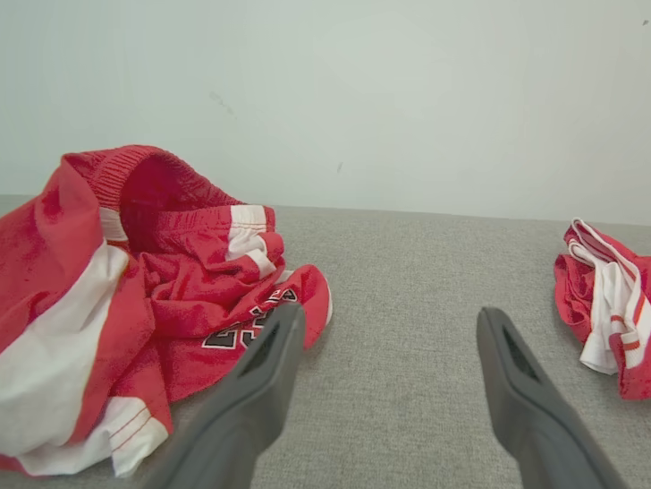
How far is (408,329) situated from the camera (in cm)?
27.2

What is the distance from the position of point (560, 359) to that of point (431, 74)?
0.438 m

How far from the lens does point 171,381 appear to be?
0.760 feet

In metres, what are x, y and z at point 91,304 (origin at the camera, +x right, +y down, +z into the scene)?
(-0.104, 0.027, 0.213)

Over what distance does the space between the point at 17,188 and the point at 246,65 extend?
0.452m

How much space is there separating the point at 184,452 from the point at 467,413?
0.180 meters

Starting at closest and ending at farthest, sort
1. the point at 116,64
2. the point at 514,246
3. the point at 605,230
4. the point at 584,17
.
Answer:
1. the point at 514,246
2. the point at 605,230
3. the point at 584,17
4. the point at 116,64

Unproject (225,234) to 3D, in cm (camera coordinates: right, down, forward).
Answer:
(-6.1, -0.6, 28.7)

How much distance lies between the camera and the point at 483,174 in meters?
0.613

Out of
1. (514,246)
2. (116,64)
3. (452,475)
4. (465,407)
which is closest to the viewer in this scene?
(452,475)

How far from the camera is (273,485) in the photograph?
0.635ft

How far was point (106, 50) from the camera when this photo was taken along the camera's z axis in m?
0.648

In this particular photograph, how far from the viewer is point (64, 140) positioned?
0.725m

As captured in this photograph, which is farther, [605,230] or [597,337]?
[605,230]

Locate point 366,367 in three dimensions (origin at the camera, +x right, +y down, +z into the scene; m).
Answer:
(0.023, 0.069, 0.244)

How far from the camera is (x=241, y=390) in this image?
8.2 centimetres

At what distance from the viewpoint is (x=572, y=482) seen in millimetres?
58

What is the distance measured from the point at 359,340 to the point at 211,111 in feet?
1.630

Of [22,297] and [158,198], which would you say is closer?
[22,297]

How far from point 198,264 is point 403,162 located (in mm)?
425

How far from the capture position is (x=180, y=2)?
59.9cm

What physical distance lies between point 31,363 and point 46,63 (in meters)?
0.634

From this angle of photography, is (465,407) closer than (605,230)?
Yes
